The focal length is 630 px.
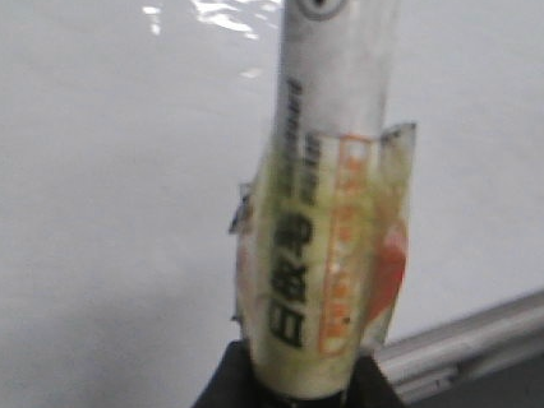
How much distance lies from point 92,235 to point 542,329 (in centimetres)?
18.8

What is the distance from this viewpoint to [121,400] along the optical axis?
224 mm

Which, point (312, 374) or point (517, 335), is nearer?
point (312, 374)

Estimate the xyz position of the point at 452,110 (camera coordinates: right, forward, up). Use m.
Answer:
(0.063, 0.218, 0.033)

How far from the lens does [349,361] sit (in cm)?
9.7

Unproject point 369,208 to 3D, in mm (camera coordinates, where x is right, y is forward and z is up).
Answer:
(14, 89, -1)

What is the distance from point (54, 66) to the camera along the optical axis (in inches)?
7.11

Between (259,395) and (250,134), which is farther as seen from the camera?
(250,134)

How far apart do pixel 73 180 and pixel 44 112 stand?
0.070 feet

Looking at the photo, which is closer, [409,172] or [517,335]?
[409,172]

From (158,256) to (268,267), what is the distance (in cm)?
12.1

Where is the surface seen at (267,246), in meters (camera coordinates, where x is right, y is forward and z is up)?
(-0.001, 0.092, -0.006)

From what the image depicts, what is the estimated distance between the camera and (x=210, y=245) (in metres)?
0.212

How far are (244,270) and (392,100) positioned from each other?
130 millimetres

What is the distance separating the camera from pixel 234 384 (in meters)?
0.095

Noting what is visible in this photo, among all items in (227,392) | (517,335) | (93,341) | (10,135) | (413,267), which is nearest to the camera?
(227,392)

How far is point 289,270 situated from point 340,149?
1.9cm

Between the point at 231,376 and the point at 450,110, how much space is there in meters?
0.151

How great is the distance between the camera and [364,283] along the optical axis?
0.311 ft

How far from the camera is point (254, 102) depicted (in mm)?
199

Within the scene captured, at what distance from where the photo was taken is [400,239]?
0.342 ft

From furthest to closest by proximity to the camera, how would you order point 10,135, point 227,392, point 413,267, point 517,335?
1. point 517,335
2. point 413,267
3. point 10,135
4. point 227,392

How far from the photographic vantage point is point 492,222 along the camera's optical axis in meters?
0.240
